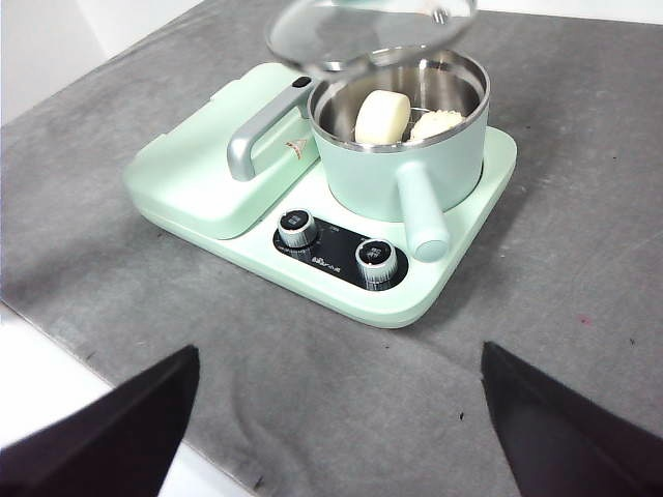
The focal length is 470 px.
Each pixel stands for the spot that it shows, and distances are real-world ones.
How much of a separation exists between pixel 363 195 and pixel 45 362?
0.350 m

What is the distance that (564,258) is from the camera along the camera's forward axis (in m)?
0.431

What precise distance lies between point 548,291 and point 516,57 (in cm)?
40.8

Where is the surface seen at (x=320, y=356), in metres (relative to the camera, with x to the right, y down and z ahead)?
(-0.017, 0.096, 0.409)

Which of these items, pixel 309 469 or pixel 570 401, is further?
pixel 309 469

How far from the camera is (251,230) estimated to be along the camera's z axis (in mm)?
446

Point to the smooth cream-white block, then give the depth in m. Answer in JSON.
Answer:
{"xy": [380, 116], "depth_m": 0.423}

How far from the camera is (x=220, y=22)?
3.137 feet

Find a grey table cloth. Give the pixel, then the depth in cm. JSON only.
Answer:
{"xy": [580, 238], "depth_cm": 44.2}

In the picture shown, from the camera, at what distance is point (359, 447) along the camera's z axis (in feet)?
1.157

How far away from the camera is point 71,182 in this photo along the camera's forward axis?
65.6cm

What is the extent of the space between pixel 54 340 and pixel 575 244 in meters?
0.519

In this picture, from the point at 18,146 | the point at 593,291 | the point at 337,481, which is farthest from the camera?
the point at 18,146

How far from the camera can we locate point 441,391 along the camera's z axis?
0.369m

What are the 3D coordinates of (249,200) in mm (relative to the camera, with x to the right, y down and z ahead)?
(-85, -44, 437)

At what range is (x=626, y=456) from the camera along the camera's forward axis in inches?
2.81

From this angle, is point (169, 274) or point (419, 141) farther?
point (169, 274)

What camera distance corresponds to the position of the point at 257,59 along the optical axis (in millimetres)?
813

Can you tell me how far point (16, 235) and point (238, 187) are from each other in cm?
35.7
